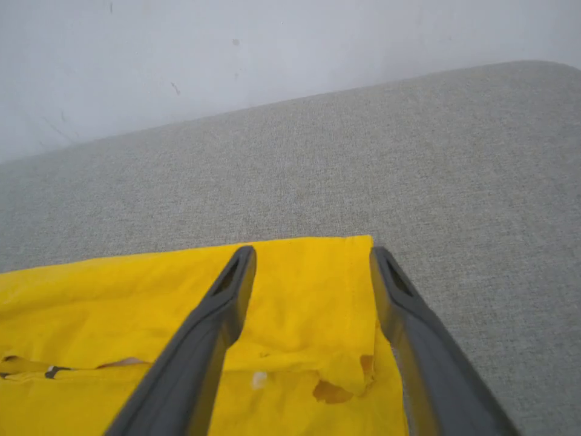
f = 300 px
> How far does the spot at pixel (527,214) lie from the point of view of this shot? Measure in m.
0.191 m.
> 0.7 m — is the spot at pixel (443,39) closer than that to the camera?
Yep.
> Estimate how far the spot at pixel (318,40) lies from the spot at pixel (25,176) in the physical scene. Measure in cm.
44.5 cm.
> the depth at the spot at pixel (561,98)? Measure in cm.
27.4 cm.
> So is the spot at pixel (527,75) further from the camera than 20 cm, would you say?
Yep.
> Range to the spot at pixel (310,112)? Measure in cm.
34.5 cm.
